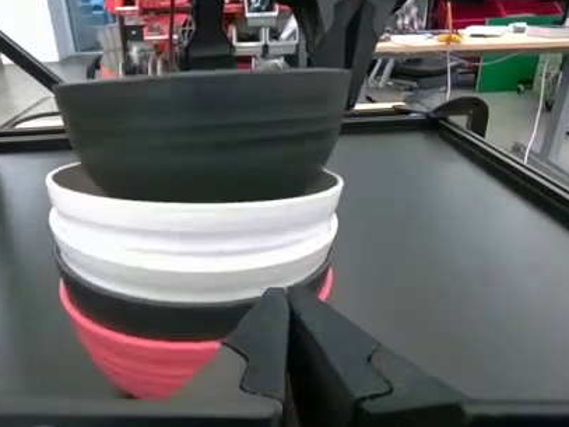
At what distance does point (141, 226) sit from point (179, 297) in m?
0.034

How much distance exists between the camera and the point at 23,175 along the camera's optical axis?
551 millimetres

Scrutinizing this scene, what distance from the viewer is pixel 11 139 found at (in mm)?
652

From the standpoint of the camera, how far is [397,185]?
1.731ft

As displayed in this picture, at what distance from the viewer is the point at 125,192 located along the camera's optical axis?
0.561 feet

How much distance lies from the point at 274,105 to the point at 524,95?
4239 mm

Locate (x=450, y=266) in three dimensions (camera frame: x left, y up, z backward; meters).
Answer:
(-0.135, -0.044, -0.383)

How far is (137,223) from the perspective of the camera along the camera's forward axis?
16.2 cm

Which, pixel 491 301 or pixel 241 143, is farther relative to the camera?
pixel 491 301

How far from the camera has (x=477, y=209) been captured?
47.5cm

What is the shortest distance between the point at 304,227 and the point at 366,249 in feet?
0.769

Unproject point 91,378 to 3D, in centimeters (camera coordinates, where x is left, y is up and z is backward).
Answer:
(12.0, -10.2, -26.5)

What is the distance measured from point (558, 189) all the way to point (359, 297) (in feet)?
0.903

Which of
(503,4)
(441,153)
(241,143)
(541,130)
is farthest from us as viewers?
(503,4)

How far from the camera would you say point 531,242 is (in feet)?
1.374

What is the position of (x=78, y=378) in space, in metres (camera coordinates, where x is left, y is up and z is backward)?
(0.127, -0.102, -0.264)

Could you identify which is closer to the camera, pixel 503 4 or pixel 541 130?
pixel 541 130

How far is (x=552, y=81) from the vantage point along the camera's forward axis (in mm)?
2981

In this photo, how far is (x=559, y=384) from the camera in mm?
277

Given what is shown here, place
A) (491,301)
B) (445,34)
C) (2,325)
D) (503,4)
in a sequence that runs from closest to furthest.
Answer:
(2,325) → (491,301) → (445,34) → (503,4)

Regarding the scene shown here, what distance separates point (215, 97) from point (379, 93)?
124.28 inches

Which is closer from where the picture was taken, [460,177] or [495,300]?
[495,300]

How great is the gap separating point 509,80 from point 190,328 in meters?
4.183
